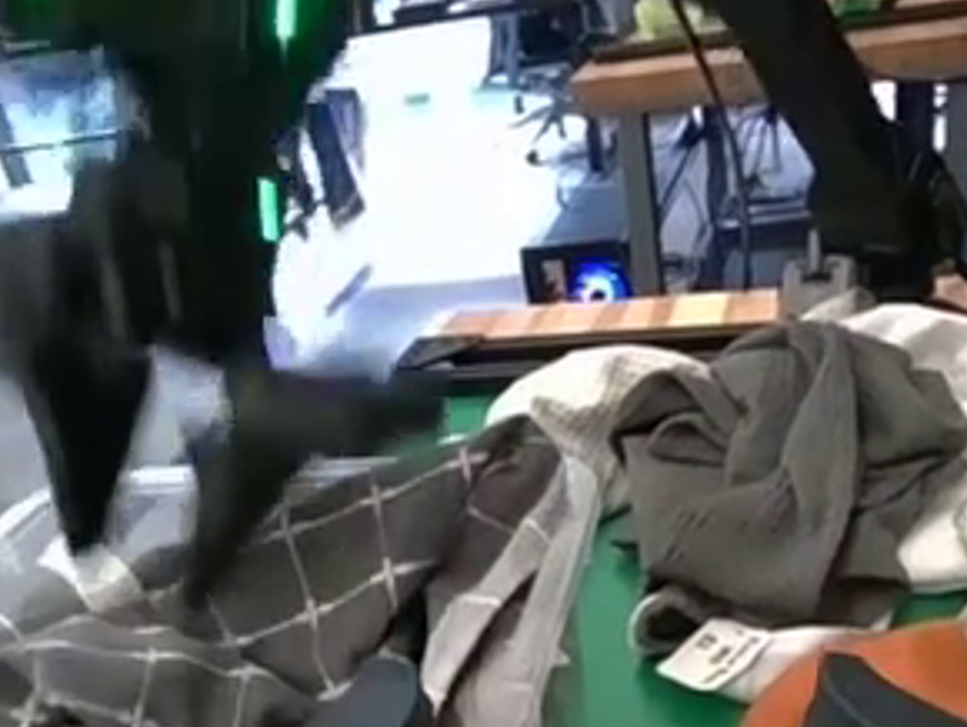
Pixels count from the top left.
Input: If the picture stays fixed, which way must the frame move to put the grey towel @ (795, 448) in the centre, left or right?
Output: Right.
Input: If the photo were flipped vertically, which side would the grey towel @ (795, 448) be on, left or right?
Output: Right.
